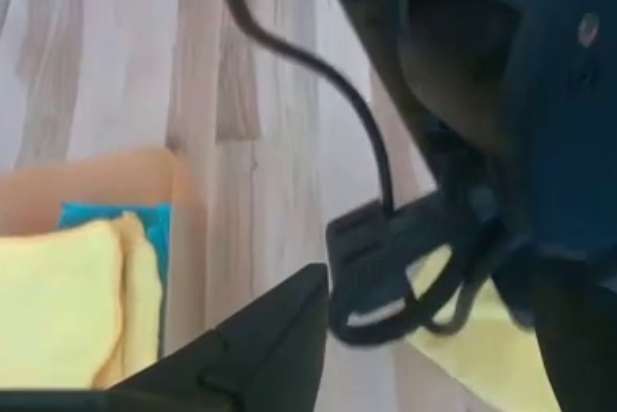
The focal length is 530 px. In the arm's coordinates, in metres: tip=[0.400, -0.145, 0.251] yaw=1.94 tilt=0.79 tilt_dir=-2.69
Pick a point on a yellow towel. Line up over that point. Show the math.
Yellow towel: at (492, 350)
Spot straight below the gripper: (430, 383)
Offset right in the picture ~ 0.041 m
Offset up in the picture ~ 0.020 m
Picture right, in the arm's axes = (cos(yaw), sin(yaw)) = (cos(1.94), sin(1.94)) = (-0.361, 0.933)
Picture up, in the arm's axes = (-sin(yaw), cos(yaw)) = (-0.933, -0.361)
Move = offset right * picture right + offset up * picture up = 0.041 * (-0.361, 0.933) + 0.020 * (-0.933, -0.361) = (-0.033, 0.031) m
Goal = tip + move = (0.400, -0.145) + (-0.033, 0.031) = (0.367, -0.114) m
Length of the move = sqrt((-0.033)**2 + 0.031**2) = 0.045 m
Lined up already (within 0.02 m)? 0.045 >= 0.02, so no
